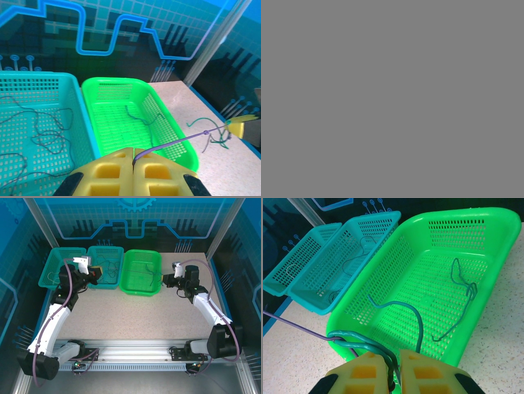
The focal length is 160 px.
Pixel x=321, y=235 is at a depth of 75.1cm.
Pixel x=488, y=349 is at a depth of 26.1cm.
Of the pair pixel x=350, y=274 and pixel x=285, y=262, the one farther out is pixel x=285, y=262.
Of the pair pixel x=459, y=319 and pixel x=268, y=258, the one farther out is pixel x=268, y=258.
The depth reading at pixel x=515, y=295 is 28.8cm.
